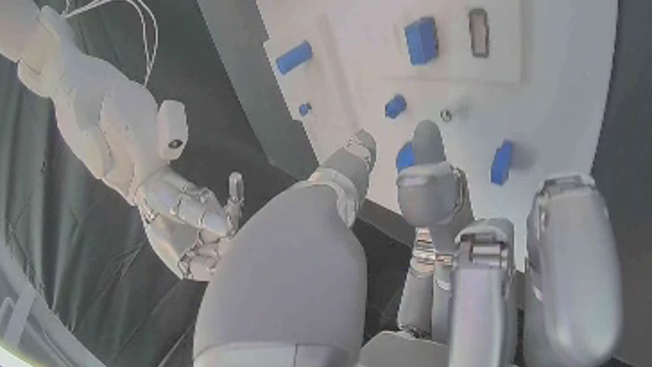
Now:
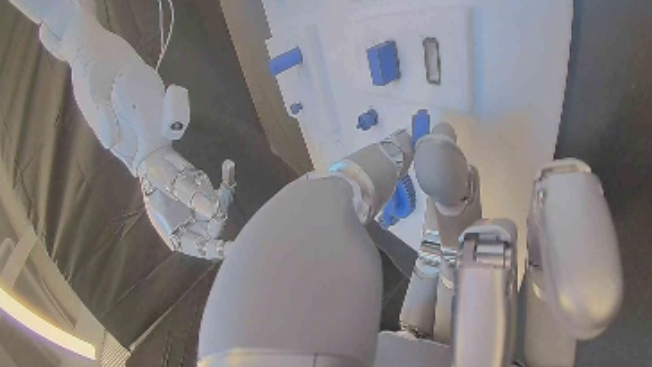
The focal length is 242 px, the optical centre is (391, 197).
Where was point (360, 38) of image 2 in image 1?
[389, 19]
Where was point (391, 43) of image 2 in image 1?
[428, 20]
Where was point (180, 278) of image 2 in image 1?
[186, 307]
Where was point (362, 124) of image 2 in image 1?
[390, 112]
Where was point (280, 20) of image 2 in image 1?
[280, 17]
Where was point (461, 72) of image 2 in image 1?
[513, 43]
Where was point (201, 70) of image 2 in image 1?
[187, 91]
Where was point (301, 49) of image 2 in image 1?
[311, 43]
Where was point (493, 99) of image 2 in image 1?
[544, 68]
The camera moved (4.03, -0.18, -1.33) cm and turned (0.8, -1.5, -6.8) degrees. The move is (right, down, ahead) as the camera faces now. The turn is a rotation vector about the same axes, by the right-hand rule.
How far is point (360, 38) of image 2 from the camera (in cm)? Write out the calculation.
Match in image 1: (389, 19)
Lens distortion: too large to triangulate
Depth by eye ≈ 18.4 cm
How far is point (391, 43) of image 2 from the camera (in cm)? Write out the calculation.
Match in image 1: (428, 20)
Lens distortion: too large to triangulate
Depth by eye ≈ 15.5 cm
